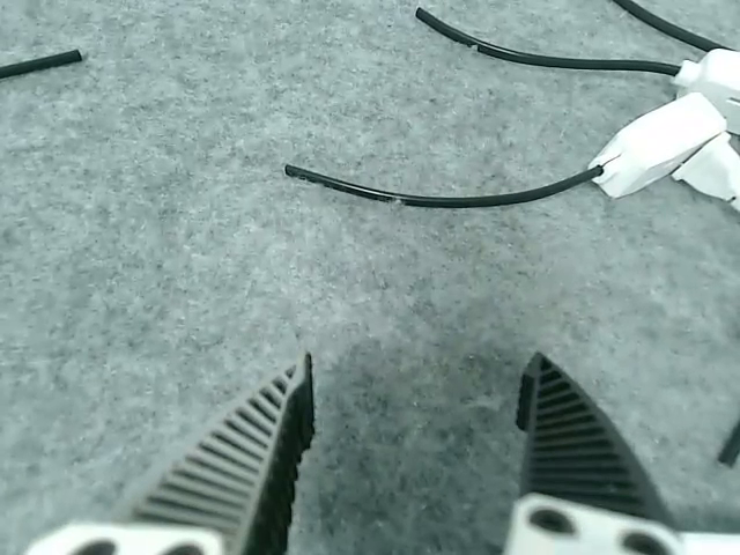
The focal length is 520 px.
To get the white connector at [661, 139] to the grey felt, which way does it have to go in the frame: down or up?

down

Going by the photo, to move the grey felt to where the white connector is, would you go right or left?

right

